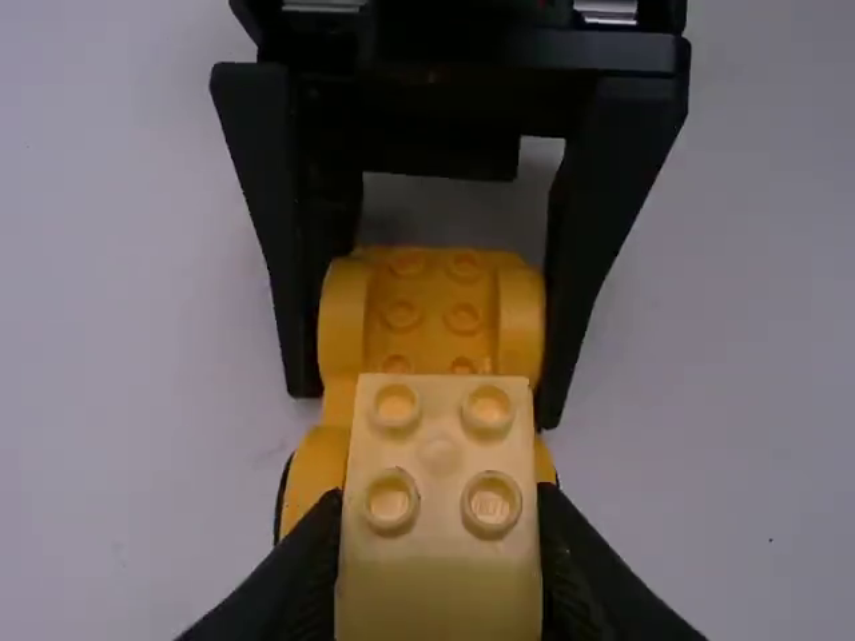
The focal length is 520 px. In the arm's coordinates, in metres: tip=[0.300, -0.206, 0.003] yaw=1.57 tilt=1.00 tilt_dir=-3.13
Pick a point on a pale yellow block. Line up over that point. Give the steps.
Pale yellow block: at (441, 448)
Spot straight below the gripper: (441, 514)
Gap right in the picture ≈ 0.001 m
Gap up in the picture ≈ 0.008 m
Picture right, in the arm's axes = (cos(yaw), sin(yaw)) = (cos(1.57), sin(1.57)) = (0.001, 1.000)
Picture up, in the arm's axes = (-sin(yaw), cos(yaw)) = (-1.000, 0.001)
Move = gap right × picture right + gap up × picture up = 0.001 × (0.001, 1.000) + 0.008 × (-1.000, 0.001) = (-0.008, 0.001) m
New position = tip + move = (0.300, -0.206) + (-0.008, 0.001) = (0.292, -0.205) m
Length of the move = √((-0.008)² + 0.001²) = 0.008 m
Lined up before moving (within 0.02 m)? 0.008 < 0.02, so yes
